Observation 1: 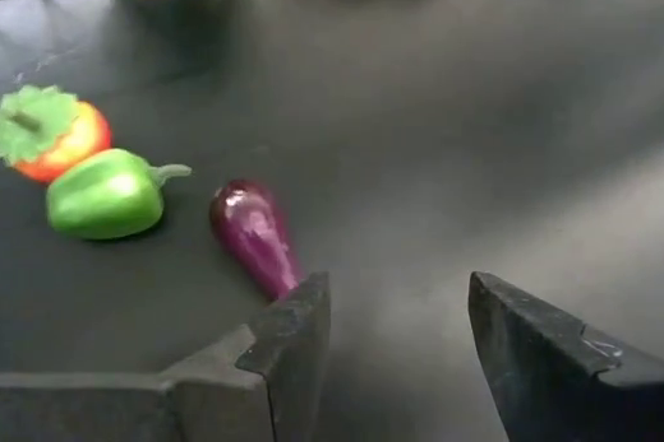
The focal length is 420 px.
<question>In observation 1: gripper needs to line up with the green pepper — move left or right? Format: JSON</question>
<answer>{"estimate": "left"}</answer>
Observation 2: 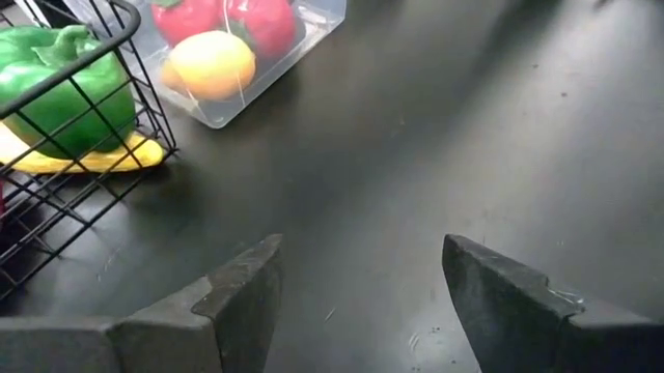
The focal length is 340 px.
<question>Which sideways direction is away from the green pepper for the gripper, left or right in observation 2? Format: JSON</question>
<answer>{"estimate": "right"}</answer>
